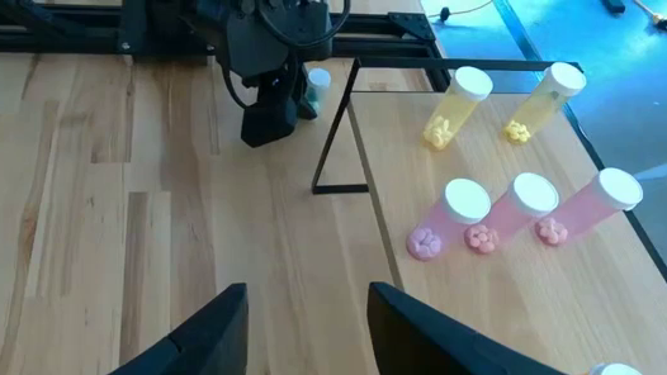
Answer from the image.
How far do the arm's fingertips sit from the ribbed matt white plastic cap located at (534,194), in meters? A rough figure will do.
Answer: 0.19 meters
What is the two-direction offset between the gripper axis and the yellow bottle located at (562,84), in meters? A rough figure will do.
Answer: 0.19 meters right, then 0.05 meters up
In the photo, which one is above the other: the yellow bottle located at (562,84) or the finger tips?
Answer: the yellow bottle located at (562,84)
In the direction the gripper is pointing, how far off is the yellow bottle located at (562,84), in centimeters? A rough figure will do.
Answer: 21 centimeters
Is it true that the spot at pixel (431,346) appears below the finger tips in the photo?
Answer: yes
